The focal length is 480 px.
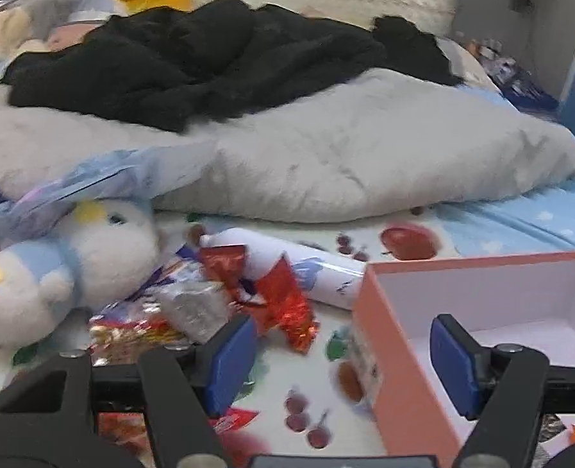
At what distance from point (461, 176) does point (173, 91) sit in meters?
0.486

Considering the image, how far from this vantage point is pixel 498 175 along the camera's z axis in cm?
78.3

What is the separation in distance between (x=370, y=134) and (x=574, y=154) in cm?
48.5

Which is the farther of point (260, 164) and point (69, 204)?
point (260, 164)

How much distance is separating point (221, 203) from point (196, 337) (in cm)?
24.5

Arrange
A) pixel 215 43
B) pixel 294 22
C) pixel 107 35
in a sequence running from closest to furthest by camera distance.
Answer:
pixel 107 35 < pixel 215 43 < pixel 294 22

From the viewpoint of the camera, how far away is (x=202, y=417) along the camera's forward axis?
7.6cm

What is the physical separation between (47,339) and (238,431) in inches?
9.00

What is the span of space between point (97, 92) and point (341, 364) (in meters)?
0.576

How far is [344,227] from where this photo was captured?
709 millimetres

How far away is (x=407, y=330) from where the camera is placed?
0.526 metres

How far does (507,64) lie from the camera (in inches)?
78.31

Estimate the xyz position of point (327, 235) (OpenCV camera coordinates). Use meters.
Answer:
(0.056, 0.003, 0.683)

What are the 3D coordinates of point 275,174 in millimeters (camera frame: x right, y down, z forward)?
(-17, -83, 672)

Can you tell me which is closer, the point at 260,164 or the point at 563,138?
the point at 260,164

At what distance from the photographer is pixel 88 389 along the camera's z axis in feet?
0.271

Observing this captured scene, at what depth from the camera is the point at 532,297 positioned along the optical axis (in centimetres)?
54.5

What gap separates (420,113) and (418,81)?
0.152 meters

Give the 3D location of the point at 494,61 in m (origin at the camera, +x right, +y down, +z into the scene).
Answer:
(0.968, -0.819, 2.016)

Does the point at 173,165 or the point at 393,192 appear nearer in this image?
the point at 173,165

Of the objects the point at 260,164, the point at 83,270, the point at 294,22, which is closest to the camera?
the point at 83,270

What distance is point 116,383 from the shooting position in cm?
9.2

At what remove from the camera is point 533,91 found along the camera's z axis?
1864mm
